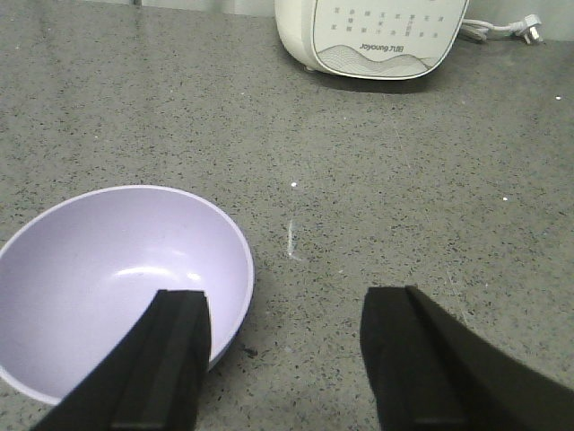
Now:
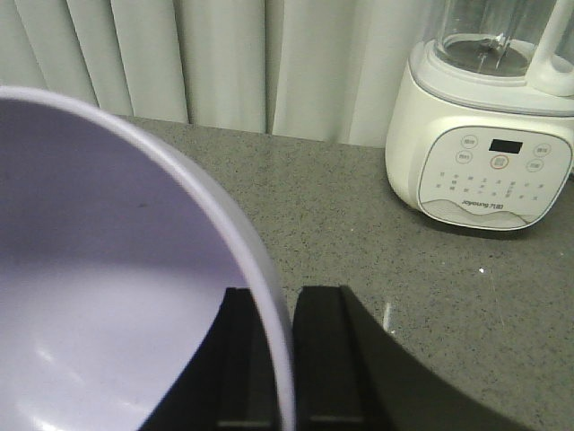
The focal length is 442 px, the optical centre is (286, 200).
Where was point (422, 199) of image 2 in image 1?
[318, 47]
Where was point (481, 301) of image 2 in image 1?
[385, 148]
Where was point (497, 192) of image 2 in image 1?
[396, 30]
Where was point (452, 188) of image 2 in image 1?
[349, 28]
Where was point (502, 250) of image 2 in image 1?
[404, 103]
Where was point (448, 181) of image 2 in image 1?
[344, 20]
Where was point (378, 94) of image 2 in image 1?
out of view
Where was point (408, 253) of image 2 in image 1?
[307, 111]
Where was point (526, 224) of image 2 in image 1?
[427, 69]
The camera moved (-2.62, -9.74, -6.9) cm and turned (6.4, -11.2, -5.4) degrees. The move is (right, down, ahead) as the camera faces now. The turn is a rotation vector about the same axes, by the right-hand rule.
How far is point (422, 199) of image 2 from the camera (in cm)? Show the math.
Match in image 1: (318, 47)
Lens distortion: small
Corrected for the turn = (318, 47) rotated by (-6.4, 11.2, 5.4) degrees = (417, 104)
Shift in y = 104 - 199 = -95 px
Pixels from centre = 104 - 200 = -96 px
Depth = (focal length · move down - pixels from centre · move ahead) / shift = (442 · (-9.74) - (-96) · (-6.9)) / (-95) = (-4305.08 - 662.4) / (-95) = -4967.48 / (-95) = 52.3 cm
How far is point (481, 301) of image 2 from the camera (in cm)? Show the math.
Match in image 1: (385, 148)
Lens distortion: small
Corrected for the turn = (385, 148) rotated by (-6.4, 11.2, 5.4) degrees = (483, 210)
Shift in y = 210 - 301 = -91 px
Pixels from centre = 210 - 200 = 10 px
Depth = (focal length · move down - pixels from centre · move ahead) / shift = (442 · (-9.74) - 10 · (-6.9)) / (-91) = (-4305.08 - (-69)) / (-91) = -4236.08 / (-91) = 46.6 cm
